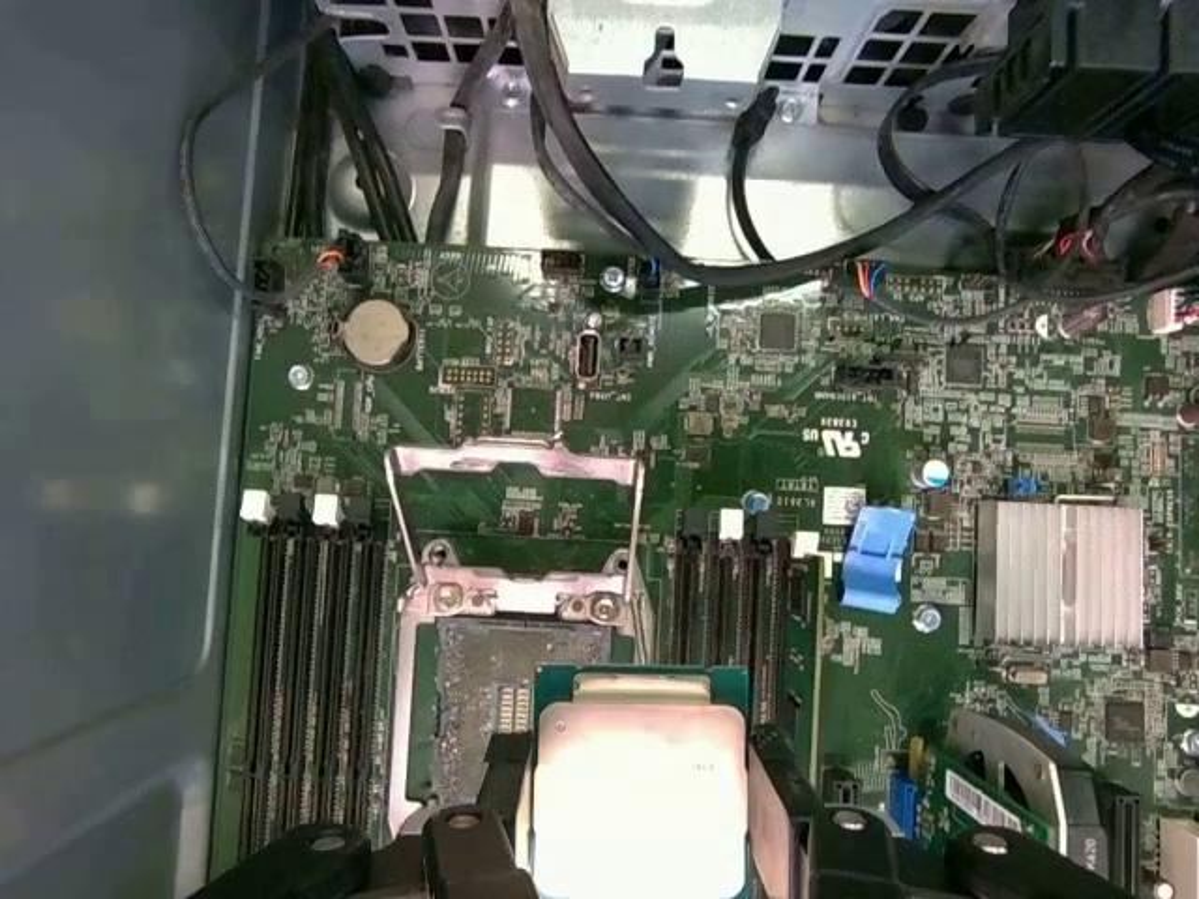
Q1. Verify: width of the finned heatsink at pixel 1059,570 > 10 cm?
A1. no

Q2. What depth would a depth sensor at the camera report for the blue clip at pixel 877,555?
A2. ~22.1 cm

